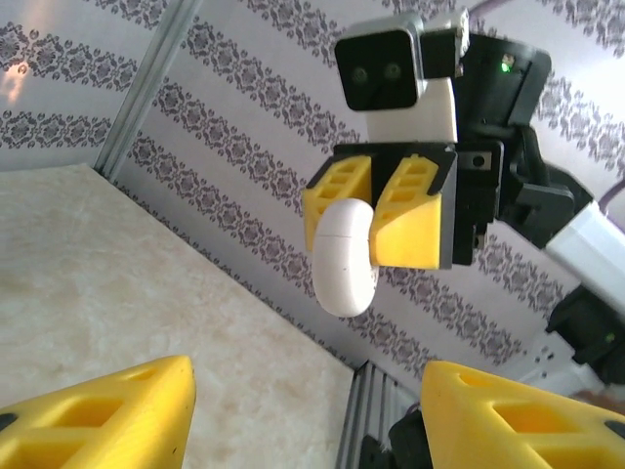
Is the disc at (347, 258) or is pixel (290, 95) the farther one from the camera? Reply in plain English.
Pixel (290, 95) is the more distant one.
Depth estimate for pixel (324, 110), please. Reply in plain English.
I'd estimate 0.736 meters.
Tell me the distance between the camera and pixel (282, 128). Reply in plain English.
Estimated at 0.765 meters.
For this image, is the camera closer to pixel (216, 297) or not, when compared with pixel (483, 50)? (Y/N)
N
